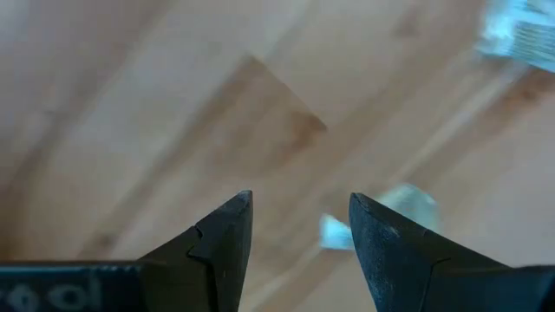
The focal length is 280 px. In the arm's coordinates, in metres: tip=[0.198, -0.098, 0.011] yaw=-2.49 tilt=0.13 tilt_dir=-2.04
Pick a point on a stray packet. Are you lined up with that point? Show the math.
Stray packet: pixel (517, 34)
Going straight down, the gripper lands at: (296, 186)
Error right in the image ≈ 0.085 m
Error up in the image ≈ 0.065 m
Image right, in the arm's axes = (cos(yaw), sin(yaw)) = (cos(-2.49), sin(-2.49)) = (-0.795, -0.606)
Image up, in the arm's axes = (-sin(yaw), cos(yaw)) = (0.606, -0.795)
Move = error right * image right + error up * image up = 0.085 * (-0.795, -0.606) + 0.065 * (0.606, -0.795) = (-0.028, -0.103) m
New position = tip + move = (0.198, -0.098) + (-0.028, -0.103) = (0.170, -0.201) m
Length of the move = sqrt((-0.028)^2 + (-0.103)^2) = 0.107 m
Lined up (within 0.02 m)? 0.107 >= 0.02, so no
